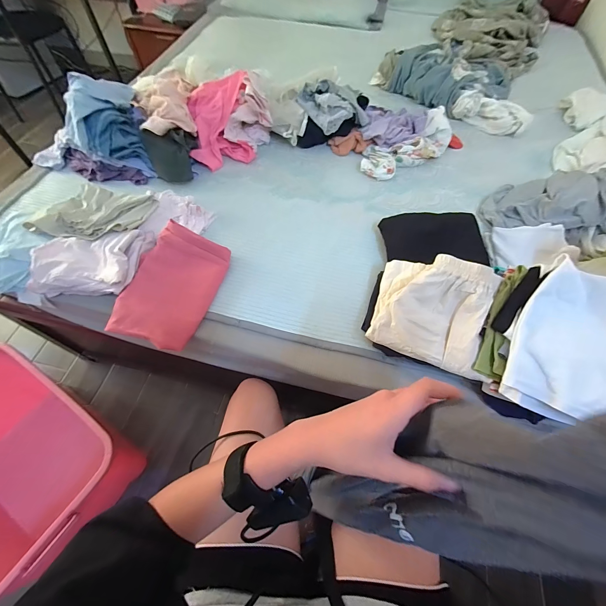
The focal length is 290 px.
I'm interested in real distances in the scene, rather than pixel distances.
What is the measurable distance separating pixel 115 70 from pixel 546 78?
7.063 ft

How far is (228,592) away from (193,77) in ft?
4.004

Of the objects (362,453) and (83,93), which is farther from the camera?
(83,93)

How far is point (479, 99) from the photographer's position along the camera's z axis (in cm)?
93.5

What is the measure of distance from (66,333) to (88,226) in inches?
22.30

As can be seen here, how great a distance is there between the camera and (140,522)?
28.1cm

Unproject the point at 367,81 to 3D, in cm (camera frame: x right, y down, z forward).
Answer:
(25.2, -86.6, 113.6)

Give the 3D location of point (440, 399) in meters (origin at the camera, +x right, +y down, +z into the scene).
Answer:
(0.114, 0.080, 0.243)

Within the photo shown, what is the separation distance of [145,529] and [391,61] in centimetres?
137.8

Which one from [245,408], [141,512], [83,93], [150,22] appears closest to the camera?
[141,512]

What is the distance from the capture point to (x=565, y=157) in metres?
0.834

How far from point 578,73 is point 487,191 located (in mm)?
837

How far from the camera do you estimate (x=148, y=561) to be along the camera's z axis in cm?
24.6

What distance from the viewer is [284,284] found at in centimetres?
65.8

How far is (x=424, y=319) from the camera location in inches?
20.53

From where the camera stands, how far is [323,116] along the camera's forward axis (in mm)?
829

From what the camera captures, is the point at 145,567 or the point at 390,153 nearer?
the point at 145,567

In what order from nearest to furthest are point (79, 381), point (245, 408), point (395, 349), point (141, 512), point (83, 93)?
point (141, 512)
point (395, 349)
point (245, 408)
point (83, 93)
point (79, 381)

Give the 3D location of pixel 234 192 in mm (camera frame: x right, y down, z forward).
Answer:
(-184, -296, 782)

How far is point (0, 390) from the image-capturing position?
93.4cm

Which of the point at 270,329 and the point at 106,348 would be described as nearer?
the point at 270,329

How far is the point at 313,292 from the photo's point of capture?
65.2cm

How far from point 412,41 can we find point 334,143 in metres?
0.885
